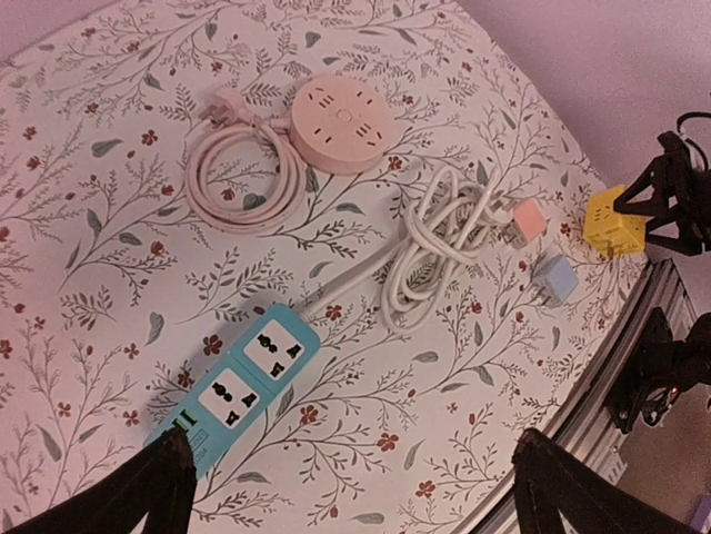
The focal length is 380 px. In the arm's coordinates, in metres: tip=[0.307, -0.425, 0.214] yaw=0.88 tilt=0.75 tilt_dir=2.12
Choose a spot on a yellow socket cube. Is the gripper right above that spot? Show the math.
Yellow socket cube: at (614, 221)
Where the gripper would land: (277, 395)
Error right in the image ≈ 0.343 m
Error up in the image ≈ 0.163 m
Image right, in the arm's axes = (cos(yaw), sin(yaw)) = (cos(0.88), sin(0.88)) = (0.637, 0.771)
Image up, in the arm's axes = (-sin(yaw), cos(yaw)) = (-0.771, 0.637)
Move = error right × image right + error up × image up = 0.343 × (0.637, 0.771) + 0.163 × (-0.771, 0.637) = (0.093, 0.368) m
New position = tip + move = (0.307, -0.425) + (0.093, 0.368) = (0.400, -0.057) m
Distance to move = √(0.093² + 0.368²) = 0.380 m
Lined up (within 0.02 m)? 0.380 ≥ 0.02, so no
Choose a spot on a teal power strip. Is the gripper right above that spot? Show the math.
Teal power strip: at (244, 372)
Where the gripper would land: (277, 395)
Error right in the image ≈ -0.027 m
Error up in the image ≈ 0.019 m
Image right, in the arm's axes = (cos(yaw), sin(yaw)) = (cos(0.88), sin(0.88)) = (0.637, 0.771)
Image up, in the arm's axes = (-sin(yaw), cos(yaw)) = (-0.771, 0.637)
Move = error right × image right + error up × image up = -0.027 × (0.637, 0.771) + 0.019 × (-0.771, 0.637) = (-0.032, -0.009) m
New position = tip + move = (0.307, -0.425) + (-0.032, -0.009) = (0.275, -0.434) m
Distance to move = √((-0.032)² + (-0.009)²) = 0.033 m
Lined up (within 0.02 m)? 0.033 ≥ 0.02, so no
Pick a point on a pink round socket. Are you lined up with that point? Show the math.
Pink round socket: at (342, 109)
Where the gripper would land: (277, 395)
Error right in the image ≈ 0.043 m
Error up in the image ≈ 0.255 m
Image right, in the arm's axes = (cos(yaw), sin(yaw)) = (cos(0.88), sin(0.88)) = (0.637, 0.771)
Image up, in the arm's axes = (-sin(yaw), cos(yaw)) = (-0.771, 0.637)
Move = error right × image right + error up × image up = 0.043 × (0.637, 0.771) + 0.255 × (-0.771, 0.637) = (-0.169, 0.196) m
New position = tip + move = (0.307, -0.425) + (-0.169, 0.196) = (0.138, -0.229) m
Distance to move = √((-0.169)² + 0.196²) = 0.259 m
Lined up (within 0.02 m)? 0.259 ≥ 0.02, so no
